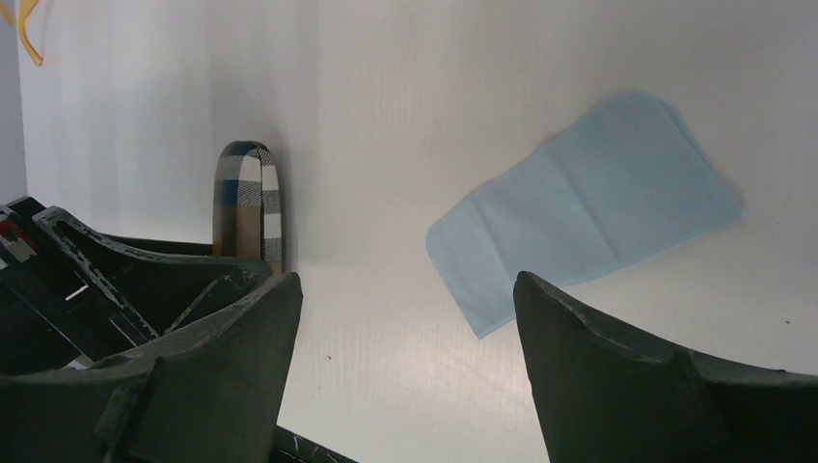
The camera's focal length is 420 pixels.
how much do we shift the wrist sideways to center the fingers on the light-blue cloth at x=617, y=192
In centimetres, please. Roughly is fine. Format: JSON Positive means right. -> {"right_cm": 9}
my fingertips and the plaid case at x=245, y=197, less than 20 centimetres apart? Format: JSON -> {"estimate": true}
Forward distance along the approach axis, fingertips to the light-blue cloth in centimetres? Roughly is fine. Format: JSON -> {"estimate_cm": 5}
